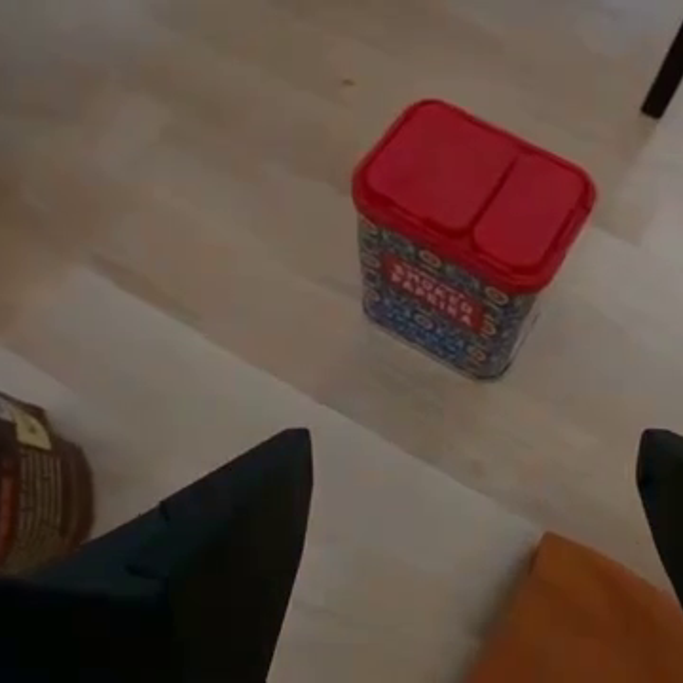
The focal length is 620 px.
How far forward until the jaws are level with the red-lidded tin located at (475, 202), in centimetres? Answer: 8.9
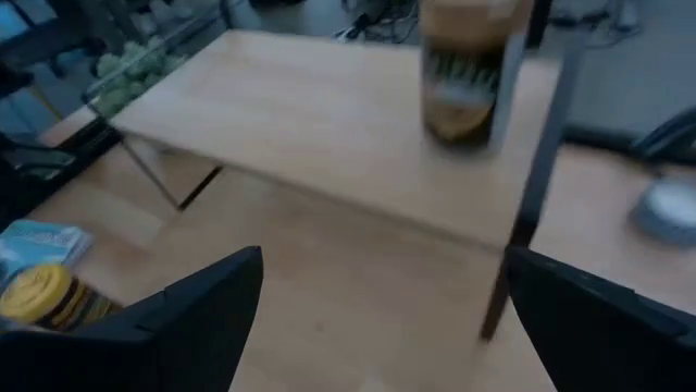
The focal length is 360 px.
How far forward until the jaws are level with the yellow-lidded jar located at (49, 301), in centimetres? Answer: 14.1
